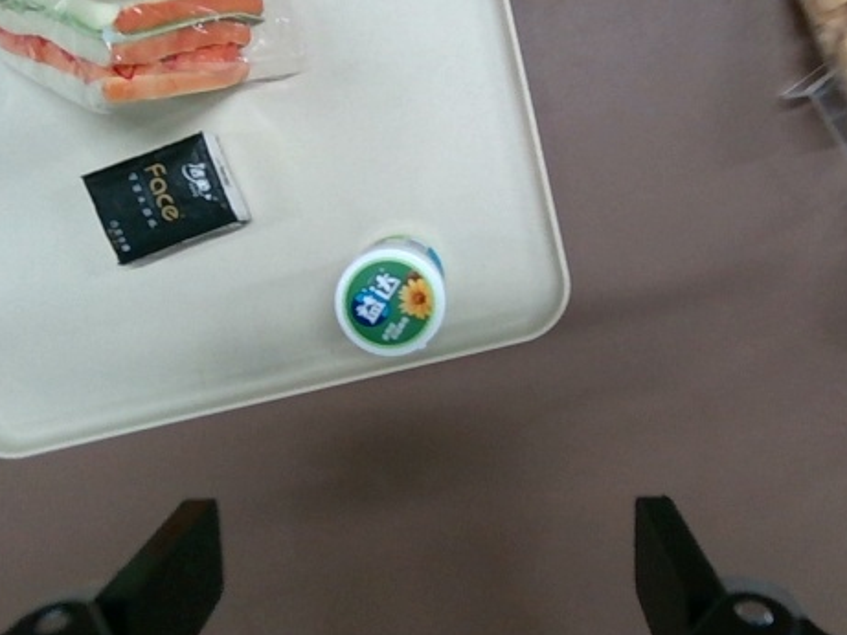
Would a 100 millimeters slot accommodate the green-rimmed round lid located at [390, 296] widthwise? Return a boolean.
True

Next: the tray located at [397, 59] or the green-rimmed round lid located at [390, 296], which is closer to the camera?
The green-rimmed round lid

